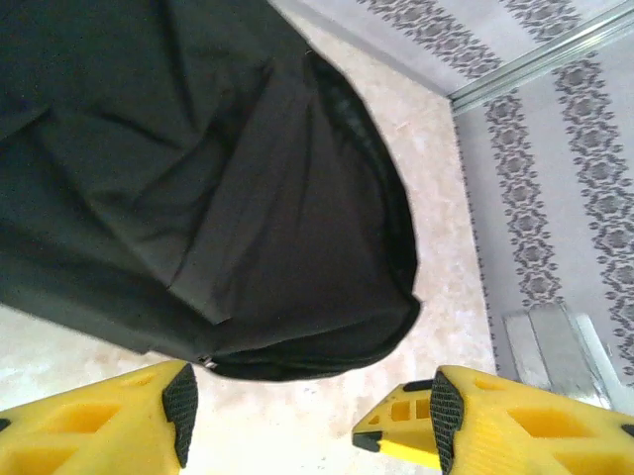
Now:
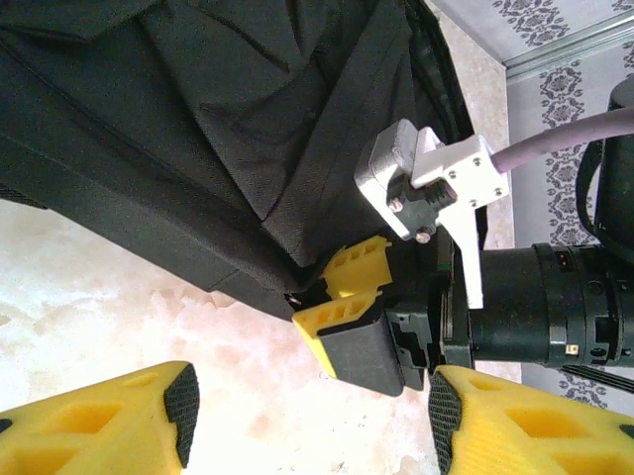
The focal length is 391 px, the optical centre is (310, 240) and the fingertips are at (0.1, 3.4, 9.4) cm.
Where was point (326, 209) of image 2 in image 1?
[234, 266]
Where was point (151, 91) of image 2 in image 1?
[45, 188]
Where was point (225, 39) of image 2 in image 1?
[111, 133]
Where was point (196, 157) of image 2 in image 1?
[96, 239]
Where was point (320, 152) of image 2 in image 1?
[222, 215]
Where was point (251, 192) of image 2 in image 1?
[153, 262]
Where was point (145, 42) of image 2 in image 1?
[37, 146]
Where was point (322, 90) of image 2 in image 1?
[222, 159]
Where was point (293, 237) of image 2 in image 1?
[202, 296]
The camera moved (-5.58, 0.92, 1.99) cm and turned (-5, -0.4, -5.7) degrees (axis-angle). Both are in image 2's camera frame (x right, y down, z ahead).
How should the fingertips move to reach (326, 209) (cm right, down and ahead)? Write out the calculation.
Same point in image 1: (234, 266)
Lens distortion: small
Corrected for the turn = (234, 266) rotated by (5, 0.4, 5.7) degrees = (236, 224)
Shift in x = 236 - 326 = -90 px
Pixels from centre = 236 - 310 = -74 px
Depth = (focal length * move right - pixels from centre * move ahead) / shift = (391 * (-5.58) - (-74) * 1.99) / (-90) = (-2181.78 - (-147.26)) / (-90) = -2034.52 / (-90) = 22.6 cm
Right of the camera = (x - centre x) * depth / focal length = (326 - 310) * 22.6 / 391 = 0.9 cm
Down from the camera = (y - centre y) * depth / focal length = (209 - 240) * 22.6 / 391 = -1.8 cm
From the fingertips = (right, down, depth) - fingertips = (0.9, -1.8, 22.6) - (0.1, 3.4, 9.4) = (0.8, -5.2, 13.2) cm
Between the fingers? no
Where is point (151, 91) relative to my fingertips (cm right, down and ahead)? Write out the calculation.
Same point in image 1: (45, 188)
Lens distortion: small
Corrected for the turn = (45, 188) rotated by (5, 0.4, 5.7) degrees = (52, 127)
Shift in x = 52 - 151 = -99 px
Pixels from centre = 52 - 310 = -258 px
Depth = (focal length * move right - pixels from centre * move ahead) / shift = (391 * (-5.58) - (-258) * 1.99) / (-99) = (-2181.78 - (-513.42)) / (-99) = -1668.36 / (-99) = 16.9 cm
Right of the camera = (x - centre x) * depth / focal length = (151 - 310) * 16.9 / 391 = -6.9 cm
Down from the camera = (y - centre y) * depth / focal length = (91 - 240) * 16.9 / 391 = -6.4 cm
From the fingertips = (right, down, depth) - fingertips = (-6.9, -6.4, 16.9) - (0.1, 3.4, 9.4) = (-7.0, -9.8, 7.5) cm
Between the fingers? no
